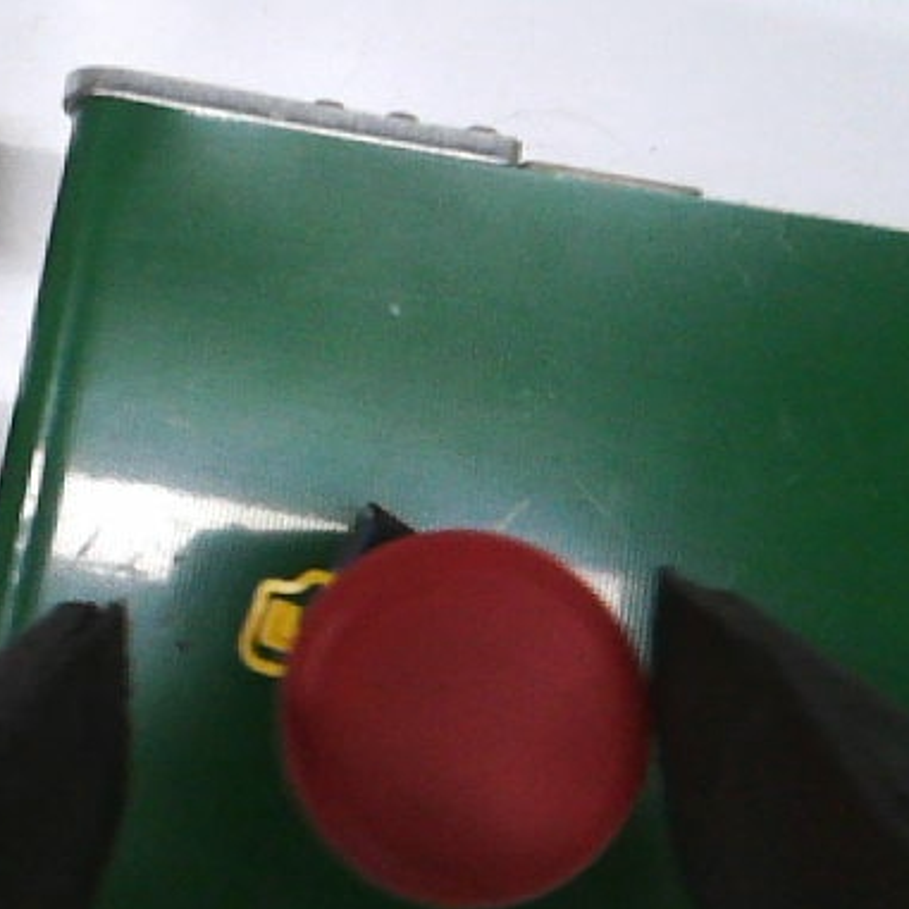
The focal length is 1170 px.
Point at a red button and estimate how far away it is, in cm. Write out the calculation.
Position in the image: (464, 688)
Edge pixels: (465, 533), (465, 907)
Size in the image = 907 - 533 = 374 px
True size ≈ 4.0 cm
Distance = focal length × true size / size in the image = 1170 × 4.0 / 374 = 12.5 cm
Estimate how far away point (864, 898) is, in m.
0.085
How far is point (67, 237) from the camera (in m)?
0.203
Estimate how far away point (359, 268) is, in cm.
20.2
